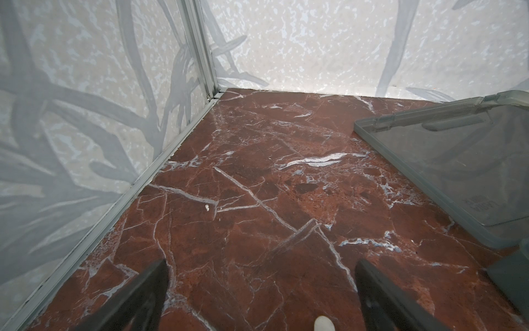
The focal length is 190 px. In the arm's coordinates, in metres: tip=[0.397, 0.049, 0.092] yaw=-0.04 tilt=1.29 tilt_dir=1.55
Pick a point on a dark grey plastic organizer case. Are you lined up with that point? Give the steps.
Dark grey plastic organizer case: at (458, 145)
Spot straight below the gripper: (269, 311)
Offset right in the image ~ 0.269 m
Offset up in the image ~ 0.167 m
Image right, in the arm's axes = (cos(yaw), sin(yaw)) = (cos(-0.04), sin(-0.04)) = (0.999, -0.040)
Image up, in the arm's axes = (-sin(yaw), cos(yaw)) = (0.040, 0.999)
Move = offset right * image right + offset up * image up = 0.269 * (0.999, -0.040) + 0.167 * (0.040, 0.999) = (0.275, 0.156) m
Target = tip + move = (0.397, 0.049) + (0.275, 0.156) = (0.672, 0.205) m
Length of the move = sqrt(0.275**2 + 0.156**2) = 0.316 m
Lined up (within 0.02 m)? 0.316 >= 0.02, so no
